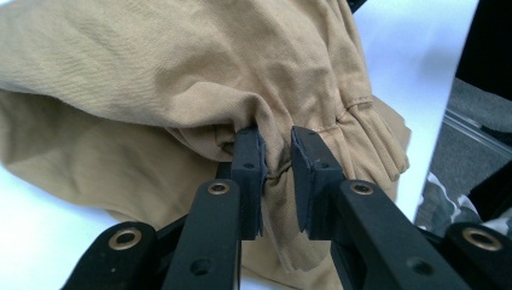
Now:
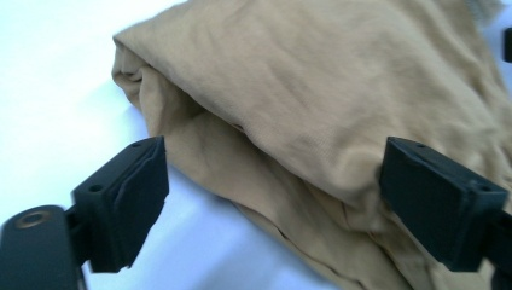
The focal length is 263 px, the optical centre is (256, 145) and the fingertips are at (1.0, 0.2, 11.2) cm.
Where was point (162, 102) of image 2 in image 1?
[7, 123]
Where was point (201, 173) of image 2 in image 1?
[65, 189]
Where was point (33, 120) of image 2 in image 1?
out of view
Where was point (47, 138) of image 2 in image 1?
out of view
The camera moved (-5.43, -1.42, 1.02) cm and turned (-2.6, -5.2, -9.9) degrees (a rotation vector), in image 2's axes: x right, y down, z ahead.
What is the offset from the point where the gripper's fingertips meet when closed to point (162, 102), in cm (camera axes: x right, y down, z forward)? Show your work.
Match in image 1: (7, 123)
Lens distortion: small
With the camera's turn undone = (7, 123) rotated by (2.6, 5.2, 9.9) degrees = (55, 75)
Disparity in x = 55 - 162 = -107 px
Pixels from centre = 55 - 256 = -201 px
Depth = (focal length · move right - pixels from centre · move ahead) / disparity = (263 · (-5.43) - (-201) · 1.02) / (-107) = (-1428.09 - (-205.02)) / (-107) = -1223.07 / (-107) = 11.4 cm
Right of the camera = (x - centre x) · depth / focal length = (162 - 256) · 11.4 / 263 = -4.1 cm
Down from the camera = (y - centre y) · depth / focal length = (102 - 145) · 11.4 / 263 = -1.9 cm
Offset = (right, down, depth) - fingertips = (-4.1, -1.9, 11.4) - (1.0, 0.2, 11.2) = (-5.1, -2.1, 0.2) cm
Between the fingers? no
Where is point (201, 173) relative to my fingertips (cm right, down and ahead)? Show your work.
Match in image 1: (65, 189)
Lens distortion: small
With the camera's turn undone = (65, 189) rotated by (2.6, 5.2, 9.9) degrees = (96, 145)
Disparity in x = 96 - 201 = -105 px
Pixels from centre = 96 - 256 = -160 px
Depth = (focal length · move right - pixels from centre · move ahead) / disparity = (263 · (-5.43) - (-160) · 1.02) / (-105) = (-1428.09 - (-163.2)) / (-105) = -1264.89 / (-105) = 12.0 cm
Right of the camera = (x - centre x) · depth / focal length = (201 - 256) · 12.0 / 263 = -2.5 cm
Down from the camera = (y - centre y) · depth / focal length = (173 - 145) · 12.0 / 263 = 1.3 cm
Offset = (right, down, depth) - fingertips = (-2.5, 1.3, 12.0) - (1.0, 0.2, 11.2) = (-3.5, 1.1, 0.8) cm
Between the fingers? maybe
